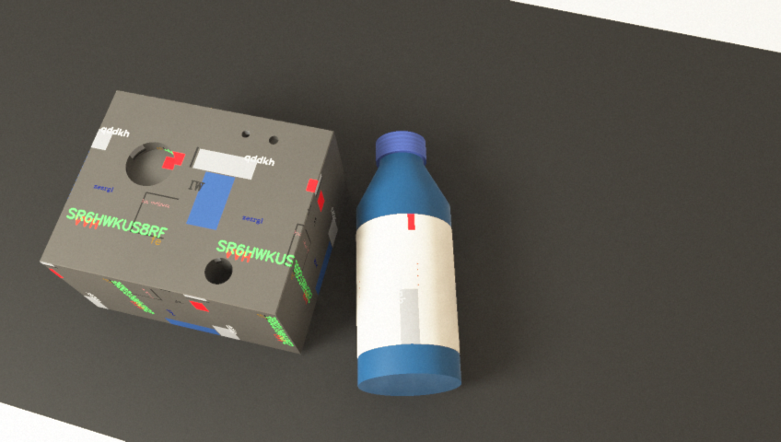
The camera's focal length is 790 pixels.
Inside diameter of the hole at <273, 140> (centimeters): 0.5
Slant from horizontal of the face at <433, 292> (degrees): 33
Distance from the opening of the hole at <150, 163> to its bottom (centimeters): 0.8
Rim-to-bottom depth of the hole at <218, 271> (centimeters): 2.3
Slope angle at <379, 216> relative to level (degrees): 27
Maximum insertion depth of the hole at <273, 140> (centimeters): 0.3
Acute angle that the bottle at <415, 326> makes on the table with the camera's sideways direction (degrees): 88
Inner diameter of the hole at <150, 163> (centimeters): 2.7
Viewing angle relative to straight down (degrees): 24
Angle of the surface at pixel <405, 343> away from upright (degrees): 88
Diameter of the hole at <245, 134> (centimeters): 0.5
